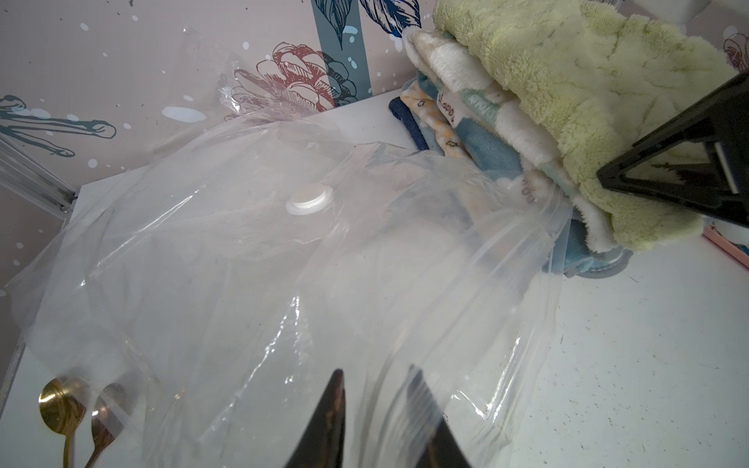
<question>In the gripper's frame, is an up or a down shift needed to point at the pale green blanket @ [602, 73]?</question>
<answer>up</answer>
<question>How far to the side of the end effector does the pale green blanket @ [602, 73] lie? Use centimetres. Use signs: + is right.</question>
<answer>22.3</answer>
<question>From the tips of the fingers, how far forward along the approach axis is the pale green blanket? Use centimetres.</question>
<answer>22.9</answer>
